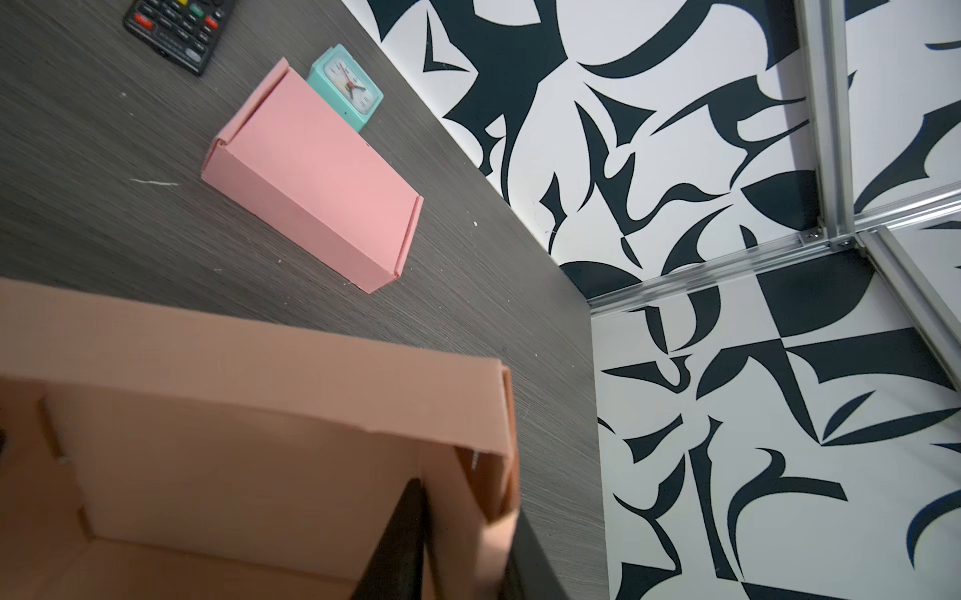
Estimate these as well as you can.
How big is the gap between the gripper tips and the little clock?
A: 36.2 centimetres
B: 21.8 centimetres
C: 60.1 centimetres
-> A: 36.2 centimetres
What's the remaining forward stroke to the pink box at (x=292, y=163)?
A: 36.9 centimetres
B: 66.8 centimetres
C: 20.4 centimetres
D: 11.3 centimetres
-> C: 20.4 centimetres
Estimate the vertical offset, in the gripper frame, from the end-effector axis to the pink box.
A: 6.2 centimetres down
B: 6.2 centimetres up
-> B: 6.2 centimetres up
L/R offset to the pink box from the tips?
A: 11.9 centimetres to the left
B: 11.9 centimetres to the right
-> A: 11.9 centimetres to the left
